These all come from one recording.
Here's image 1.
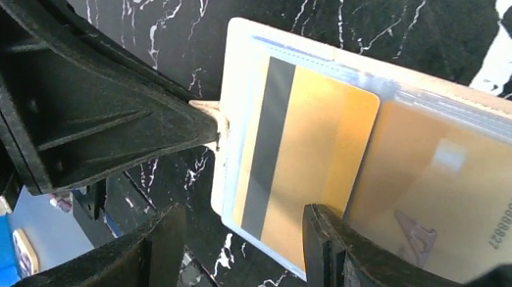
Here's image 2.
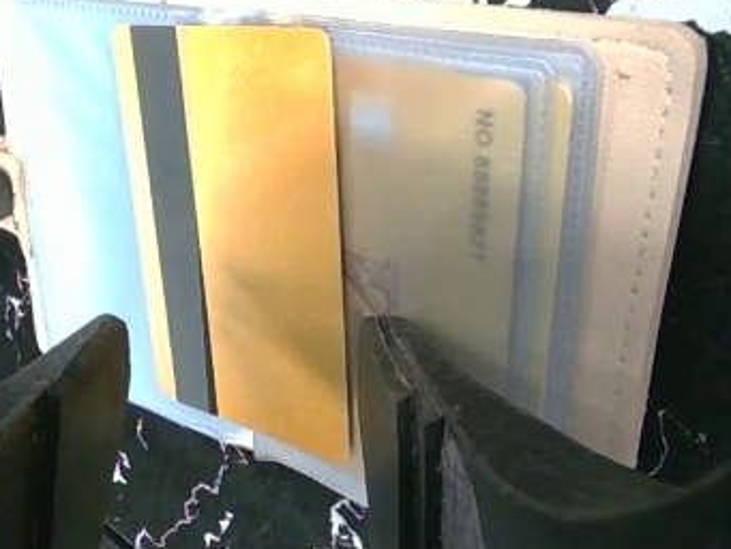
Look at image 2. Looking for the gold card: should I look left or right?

Left

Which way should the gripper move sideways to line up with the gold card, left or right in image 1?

Right

